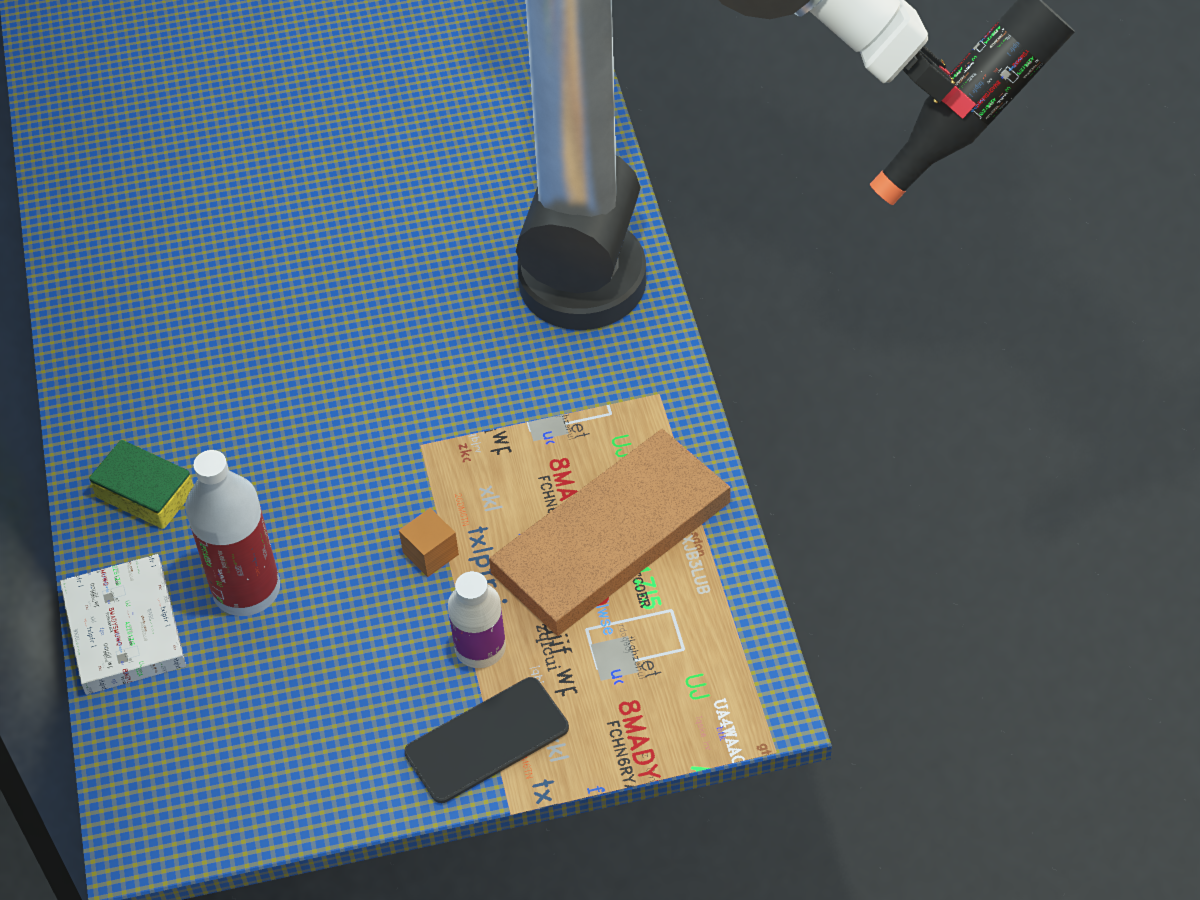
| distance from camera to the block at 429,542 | 2.29 metres |
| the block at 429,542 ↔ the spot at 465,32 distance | 0.76 metres |
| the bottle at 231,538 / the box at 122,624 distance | 0.17 metres |
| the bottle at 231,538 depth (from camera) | 2.19 metres |
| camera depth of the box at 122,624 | 2.27 metres |
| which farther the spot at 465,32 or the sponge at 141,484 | The spot at 465,32 |
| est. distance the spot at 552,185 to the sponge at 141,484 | 0.52 metres |
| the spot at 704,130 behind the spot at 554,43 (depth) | 1.48 metres |
